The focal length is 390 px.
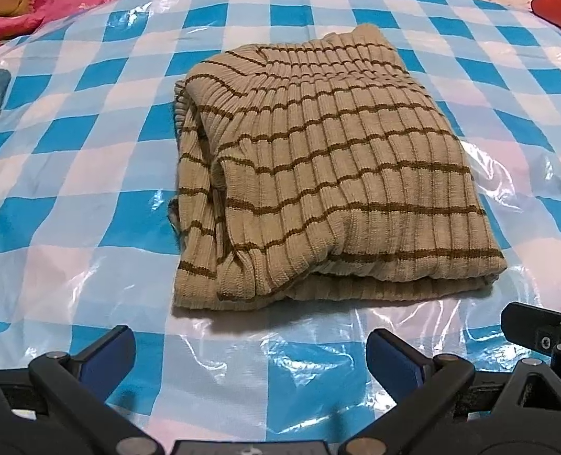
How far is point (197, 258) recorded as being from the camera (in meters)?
0.206

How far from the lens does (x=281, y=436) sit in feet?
0.552

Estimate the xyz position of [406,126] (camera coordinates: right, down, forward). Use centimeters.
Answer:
(8.0, -6.4, 23.1)

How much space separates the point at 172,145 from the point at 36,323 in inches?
6.77

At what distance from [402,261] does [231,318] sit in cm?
9.7

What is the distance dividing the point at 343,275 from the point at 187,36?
1.218 ft

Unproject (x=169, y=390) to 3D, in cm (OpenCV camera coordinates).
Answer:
(-5.5, 8.3, 18.1)

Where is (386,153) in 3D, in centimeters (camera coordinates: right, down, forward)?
(6.1, -4.3, 21.6)

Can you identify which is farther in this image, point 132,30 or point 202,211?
point 132,30

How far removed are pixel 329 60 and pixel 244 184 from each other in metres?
0.182

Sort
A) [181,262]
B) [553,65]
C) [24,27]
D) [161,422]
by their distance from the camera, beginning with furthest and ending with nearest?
[24,27]
[553,65]
[181,262]
[161,422]

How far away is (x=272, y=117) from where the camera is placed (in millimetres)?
249

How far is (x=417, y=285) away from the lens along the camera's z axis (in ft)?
0.694

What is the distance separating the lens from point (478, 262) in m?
0.202

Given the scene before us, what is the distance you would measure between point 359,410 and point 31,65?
1.739 ft

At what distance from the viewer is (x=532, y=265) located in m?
0.222

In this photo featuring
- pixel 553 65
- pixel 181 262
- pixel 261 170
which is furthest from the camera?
pixel 553 65

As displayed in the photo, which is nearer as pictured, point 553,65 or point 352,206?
point 352,206

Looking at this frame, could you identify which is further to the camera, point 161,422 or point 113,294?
point 113,294

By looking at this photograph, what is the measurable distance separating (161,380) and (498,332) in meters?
0.190

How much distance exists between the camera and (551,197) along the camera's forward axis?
273 mm

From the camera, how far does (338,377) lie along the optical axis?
0.621ft

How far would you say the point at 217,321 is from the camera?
0.206 m
